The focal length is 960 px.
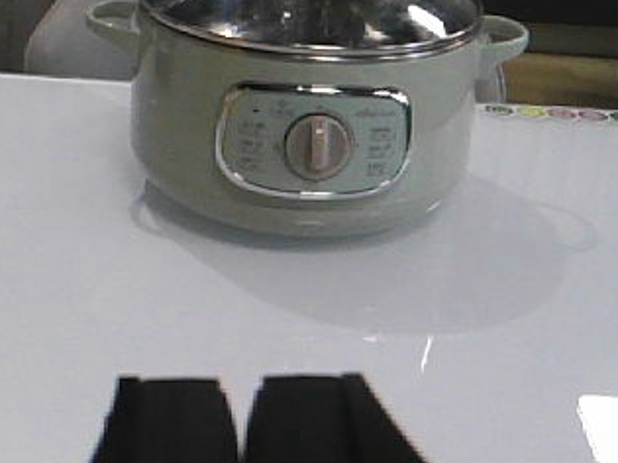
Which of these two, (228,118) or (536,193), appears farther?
(536,193)

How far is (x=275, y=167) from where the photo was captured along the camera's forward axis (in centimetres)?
59.4

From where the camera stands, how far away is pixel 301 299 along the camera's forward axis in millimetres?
596

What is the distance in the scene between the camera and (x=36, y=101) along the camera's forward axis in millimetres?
836

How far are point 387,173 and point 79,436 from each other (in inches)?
9.90

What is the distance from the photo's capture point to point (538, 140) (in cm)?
84.9

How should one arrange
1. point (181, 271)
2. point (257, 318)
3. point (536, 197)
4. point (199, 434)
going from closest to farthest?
point (199, 434) → point (257, 318) → point (181, 271) → point (536, 197)

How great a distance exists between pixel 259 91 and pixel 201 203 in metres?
0.094

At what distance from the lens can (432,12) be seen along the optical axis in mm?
648

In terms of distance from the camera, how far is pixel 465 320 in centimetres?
59.2

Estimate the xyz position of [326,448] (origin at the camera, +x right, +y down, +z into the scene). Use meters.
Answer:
(0.002, 0.023, 0.106)

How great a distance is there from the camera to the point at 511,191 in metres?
0.758

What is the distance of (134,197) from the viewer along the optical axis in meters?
0.695

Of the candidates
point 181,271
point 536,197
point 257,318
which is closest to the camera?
point 257,318

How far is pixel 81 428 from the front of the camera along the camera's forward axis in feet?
1.568

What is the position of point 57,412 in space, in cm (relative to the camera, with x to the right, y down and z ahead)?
(-12.7, 9.2, 48.6)

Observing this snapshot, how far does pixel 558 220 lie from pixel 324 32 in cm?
23.8

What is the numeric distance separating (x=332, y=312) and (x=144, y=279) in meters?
0.119

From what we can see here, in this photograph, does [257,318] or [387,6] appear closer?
[257,318]

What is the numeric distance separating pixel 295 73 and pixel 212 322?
0.156 meters

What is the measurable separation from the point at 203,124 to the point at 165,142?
40 mm

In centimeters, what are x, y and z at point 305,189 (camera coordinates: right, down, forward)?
(-0.2, -2.6, 59.9)

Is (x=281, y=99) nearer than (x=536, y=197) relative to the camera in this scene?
Yes
